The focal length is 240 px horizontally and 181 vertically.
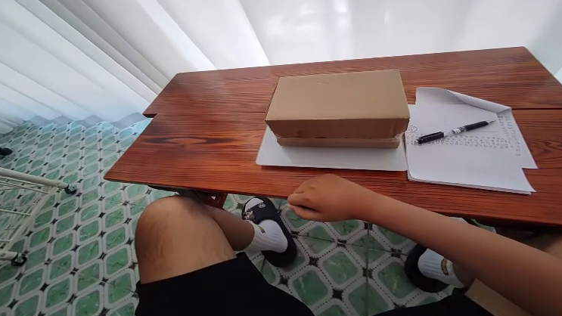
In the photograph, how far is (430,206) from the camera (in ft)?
1.193

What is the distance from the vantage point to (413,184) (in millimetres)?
390

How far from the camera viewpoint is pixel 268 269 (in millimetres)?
866

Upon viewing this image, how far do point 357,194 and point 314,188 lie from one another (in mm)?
61

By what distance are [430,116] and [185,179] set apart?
51.0cm

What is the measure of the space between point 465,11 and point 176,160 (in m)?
0.787

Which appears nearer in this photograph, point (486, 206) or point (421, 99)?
point (486, 206)

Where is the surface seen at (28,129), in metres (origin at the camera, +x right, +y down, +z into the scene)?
(-1.894, -0.280, 1.782)

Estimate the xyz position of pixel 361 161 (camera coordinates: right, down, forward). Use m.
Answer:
(0.138, 0.005, 0.424)

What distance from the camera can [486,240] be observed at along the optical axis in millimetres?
292

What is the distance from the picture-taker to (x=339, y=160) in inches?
17.01

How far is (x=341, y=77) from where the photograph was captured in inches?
14.66

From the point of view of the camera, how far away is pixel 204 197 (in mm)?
652

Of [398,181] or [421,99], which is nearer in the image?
[398,181]

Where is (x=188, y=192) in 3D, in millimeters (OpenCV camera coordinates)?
(-218, 101, 603)

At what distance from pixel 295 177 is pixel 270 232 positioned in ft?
1.500

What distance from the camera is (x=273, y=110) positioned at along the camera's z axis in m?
0.379

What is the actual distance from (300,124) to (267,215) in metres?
0.591

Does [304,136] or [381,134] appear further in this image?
[304,136]

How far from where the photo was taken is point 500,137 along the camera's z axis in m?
0.403

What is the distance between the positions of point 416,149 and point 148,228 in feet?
1.619
